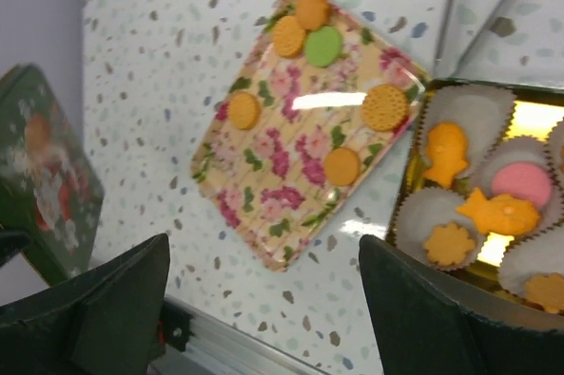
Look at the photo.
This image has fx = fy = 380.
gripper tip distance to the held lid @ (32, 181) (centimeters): 24
